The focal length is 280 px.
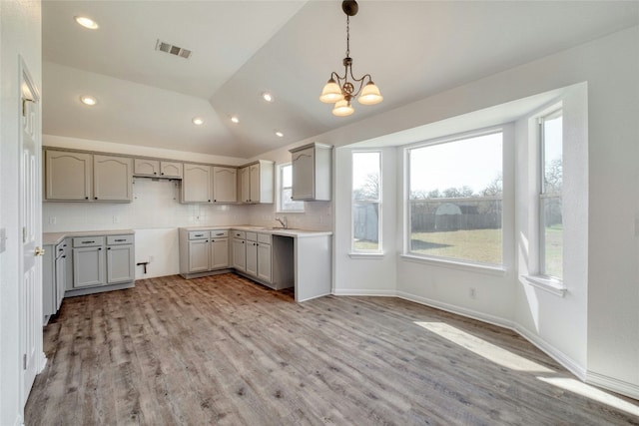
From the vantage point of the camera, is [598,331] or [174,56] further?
[174,56]

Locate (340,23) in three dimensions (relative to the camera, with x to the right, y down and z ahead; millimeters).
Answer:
(198, -1747, 2576)

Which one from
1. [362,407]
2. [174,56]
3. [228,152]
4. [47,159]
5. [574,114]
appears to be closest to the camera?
[362,407]

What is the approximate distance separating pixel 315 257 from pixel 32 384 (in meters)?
2.97

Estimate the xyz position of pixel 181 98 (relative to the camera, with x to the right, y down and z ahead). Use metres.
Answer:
(-2.26, -1.88, 4.57)

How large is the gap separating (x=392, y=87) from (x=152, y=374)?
3.53m

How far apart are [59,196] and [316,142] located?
3.97m

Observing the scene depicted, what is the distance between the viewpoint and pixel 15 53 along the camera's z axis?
153 centimetres

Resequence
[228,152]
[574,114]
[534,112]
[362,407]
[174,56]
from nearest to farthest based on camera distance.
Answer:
[362,407] → [574,114] → [534,112] → [174,56] → [228,152]

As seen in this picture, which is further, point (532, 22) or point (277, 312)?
point (277, 312)

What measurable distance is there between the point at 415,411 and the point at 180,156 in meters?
5.69

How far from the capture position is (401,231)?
13.3 ft

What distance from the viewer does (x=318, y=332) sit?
2949 millimetres

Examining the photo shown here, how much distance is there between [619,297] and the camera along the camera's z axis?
1967 millimetres

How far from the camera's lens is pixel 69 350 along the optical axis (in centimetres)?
256

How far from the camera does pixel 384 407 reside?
182cm

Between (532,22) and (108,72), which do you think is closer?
(532,22)

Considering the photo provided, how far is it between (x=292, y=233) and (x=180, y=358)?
2020mm

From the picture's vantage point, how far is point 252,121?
15.7 feet

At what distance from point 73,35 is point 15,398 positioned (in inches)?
134

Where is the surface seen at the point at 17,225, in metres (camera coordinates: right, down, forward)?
(-1.71, 0.07, 1.58)

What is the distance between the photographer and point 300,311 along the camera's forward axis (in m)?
3.56

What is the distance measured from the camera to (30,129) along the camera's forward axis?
1967 millimetres
